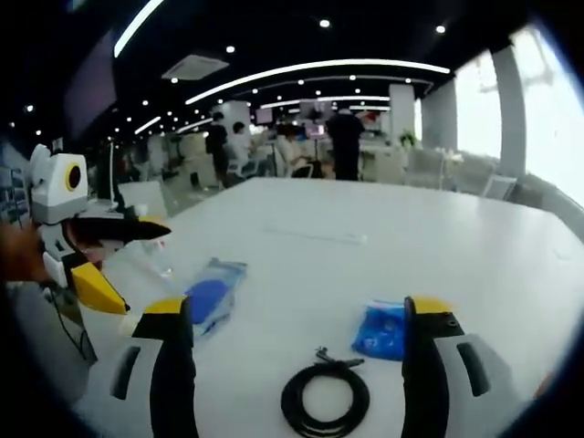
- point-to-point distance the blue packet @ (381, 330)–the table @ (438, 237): 38 centimetres.
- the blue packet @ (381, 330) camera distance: 22 centimetres.
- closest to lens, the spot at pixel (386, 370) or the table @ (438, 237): The spot at pixel (386, 370).
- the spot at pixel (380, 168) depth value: 275 centimetres.
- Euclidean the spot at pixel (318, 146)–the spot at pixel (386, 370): 354 centimetres.
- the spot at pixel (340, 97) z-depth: 525 centimetres.
